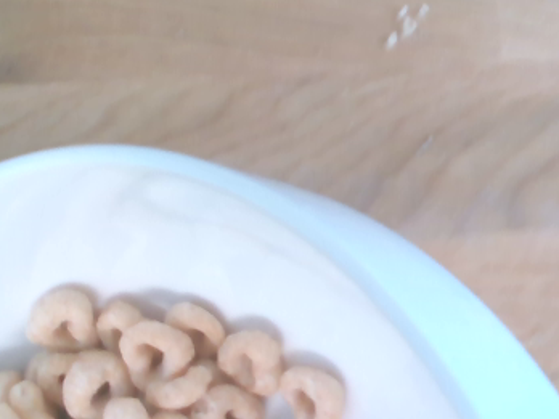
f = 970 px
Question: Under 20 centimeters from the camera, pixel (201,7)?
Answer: No

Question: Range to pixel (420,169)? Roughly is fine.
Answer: Maybe 28 centimeters.

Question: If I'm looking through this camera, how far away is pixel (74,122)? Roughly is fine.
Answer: It's roughly 27 centimeters from the lens.

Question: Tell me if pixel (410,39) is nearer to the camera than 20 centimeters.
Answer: No

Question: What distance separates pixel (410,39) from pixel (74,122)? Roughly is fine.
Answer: They're about 10 centimeters apart.

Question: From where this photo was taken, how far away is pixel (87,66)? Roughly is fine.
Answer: Looks like 27 centimeters.

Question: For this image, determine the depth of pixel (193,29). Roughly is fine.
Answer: It's 28 centimeters away.

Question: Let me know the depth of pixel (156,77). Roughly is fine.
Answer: I'd say 28 centimeters.

